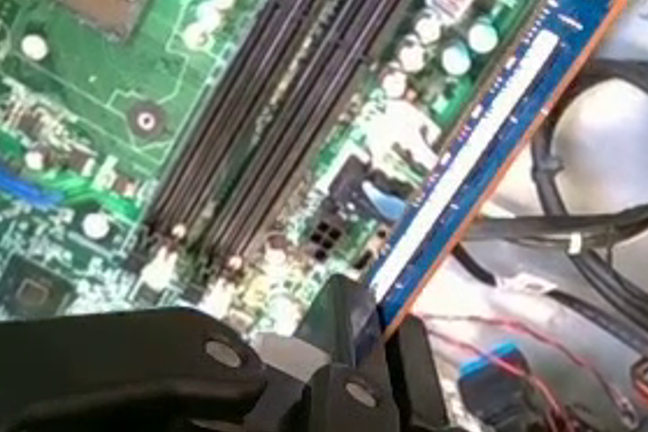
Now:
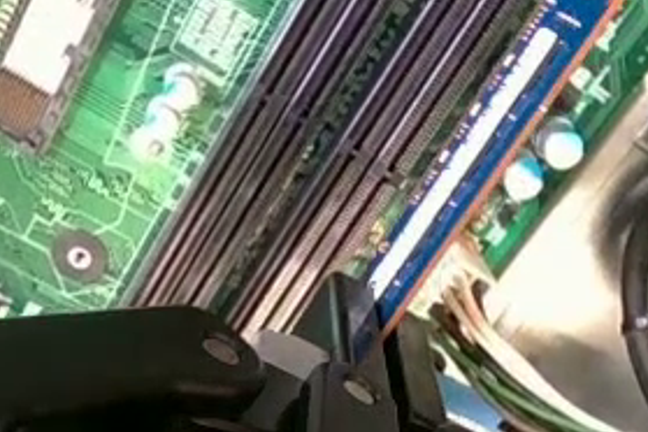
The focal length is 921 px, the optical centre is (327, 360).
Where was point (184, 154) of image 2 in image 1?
[221, 44]
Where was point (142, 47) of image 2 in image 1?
out of view
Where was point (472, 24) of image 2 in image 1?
out of view
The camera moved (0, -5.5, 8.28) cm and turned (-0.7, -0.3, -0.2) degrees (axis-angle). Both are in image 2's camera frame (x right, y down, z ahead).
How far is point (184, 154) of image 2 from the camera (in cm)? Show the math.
Match in image 1: (221, 44)
Lens distortion: small
Corrected for the turn = (221, 44) rotated by (0.7, 0.3, 0.2) degrees = (227, 31)
Shift in y = 31 - 154 = -123 px
Pixels from centre = 31 - 360 = -329 px
Depth = (focal length * move down - pixels from centre * move ahead) / shift = (921 * (-5.5) - (-329) * 8.28) / (-123) = (-5065.5 - (-2724.12)) / (-123) = -2341.38 / (-123) = 19.0 cm
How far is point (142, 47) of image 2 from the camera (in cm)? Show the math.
Match in image 1: out of view, so can't triangulate
Depth ~ 18.0 cm
